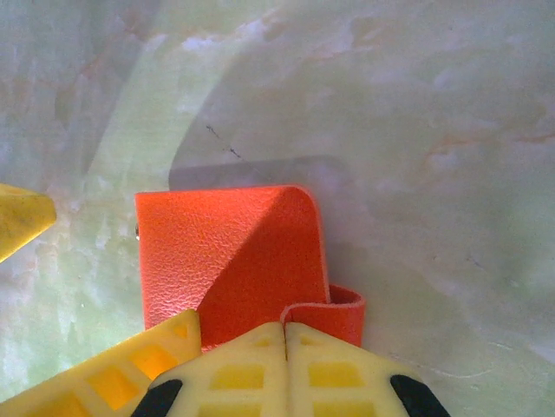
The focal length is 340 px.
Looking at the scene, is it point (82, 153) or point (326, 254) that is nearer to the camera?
point (326, 254)

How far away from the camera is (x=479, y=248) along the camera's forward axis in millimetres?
84

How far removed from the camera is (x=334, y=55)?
0.10 m

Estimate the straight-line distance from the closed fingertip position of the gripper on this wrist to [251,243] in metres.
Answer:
0.03

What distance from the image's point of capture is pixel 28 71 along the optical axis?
170mm

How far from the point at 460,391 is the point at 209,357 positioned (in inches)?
2.65

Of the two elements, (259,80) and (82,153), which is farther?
(82,153)

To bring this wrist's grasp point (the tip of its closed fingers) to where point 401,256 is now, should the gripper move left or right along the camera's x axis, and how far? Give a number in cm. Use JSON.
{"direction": "right", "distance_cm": 3.2}

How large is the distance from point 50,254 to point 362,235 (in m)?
0.16

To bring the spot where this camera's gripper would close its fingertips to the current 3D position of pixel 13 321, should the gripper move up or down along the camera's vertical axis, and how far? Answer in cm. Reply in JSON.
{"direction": "down", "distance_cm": 2.9}

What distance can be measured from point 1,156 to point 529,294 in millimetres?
247

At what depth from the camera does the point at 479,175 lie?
3.27 inches

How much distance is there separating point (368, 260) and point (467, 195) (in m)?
0.03

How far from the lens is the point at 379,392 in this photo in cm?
5.9

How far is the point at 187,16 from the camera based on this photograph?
12.1 centimetres

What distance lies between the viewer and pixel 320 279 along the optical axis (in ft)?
0.32

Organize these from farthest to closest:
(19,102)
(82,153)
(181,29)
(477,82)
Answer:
(19,102), (82,153), (181,29), (477,82)

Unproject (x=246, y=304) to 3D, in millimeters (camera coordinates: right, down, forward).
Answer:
(-10, 30, 106)

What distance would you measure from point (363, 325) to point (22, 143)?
0.19m

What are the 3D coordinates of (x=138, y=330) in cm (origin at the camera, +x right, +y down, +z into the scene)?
(-6.1, 5.3, 14.5)

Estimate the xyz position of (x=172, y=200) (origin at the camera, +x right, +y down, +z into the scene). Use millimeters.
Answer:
(-37, -3, 114)

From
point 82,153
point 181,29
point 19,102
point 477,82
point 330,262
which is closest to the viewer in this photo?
point 477,82

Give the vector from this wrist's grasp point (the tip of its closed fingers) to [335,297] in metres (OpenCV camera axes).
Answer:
(0.015, -0.010, 0.008)

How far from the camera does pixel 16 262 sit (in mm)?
189

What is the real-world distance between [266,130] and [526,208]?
0.244ft

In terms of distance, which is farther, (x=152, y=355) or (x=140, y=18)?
(x=140, y=18)

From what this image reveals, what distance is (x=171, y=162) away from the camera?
13.0 centimetres
